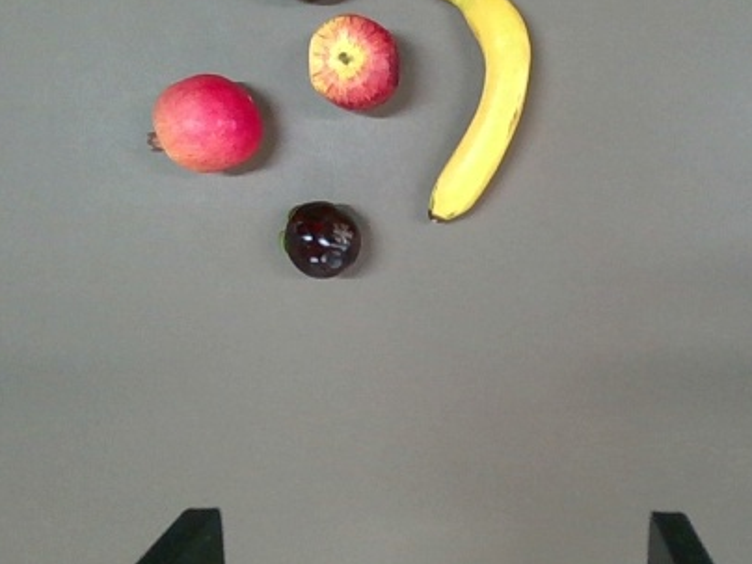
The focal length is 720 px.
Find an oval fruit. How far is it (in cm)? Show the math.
Location: (207, 127)
Endpoints: (153, 123), (261, 123)
Size in pixels = 261 − 153 = 108 px
Real size ≈ 7.8 cm
Distance from the camera = focal length × real size / size in pixels = 720 × 7.8 / 108 = 52.0 cm
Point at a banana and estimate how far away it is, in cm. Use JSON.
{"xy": [494, 17], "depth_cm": 54.9}
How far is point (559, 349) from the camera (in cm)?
61.3
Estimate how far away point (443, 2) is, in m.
0.58
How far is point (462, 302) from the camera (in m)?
0.61
